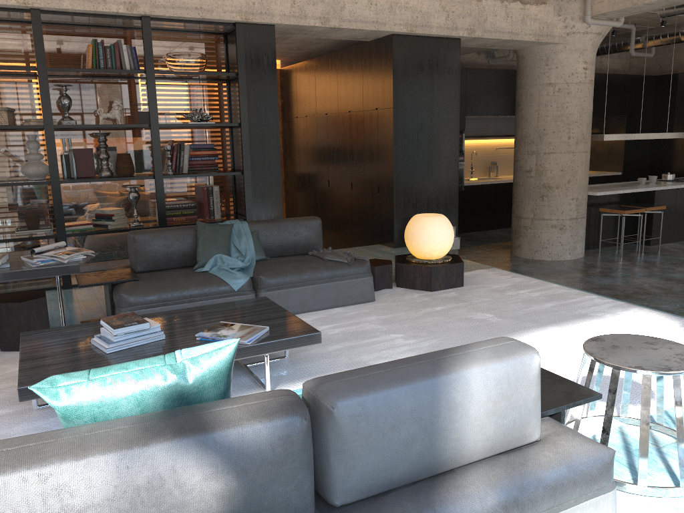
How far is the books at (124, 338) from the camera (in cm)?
323.1
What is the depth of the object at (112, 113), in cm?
605.6
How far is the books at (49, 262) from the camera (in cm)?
418.4
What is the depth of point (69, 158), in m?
5.918
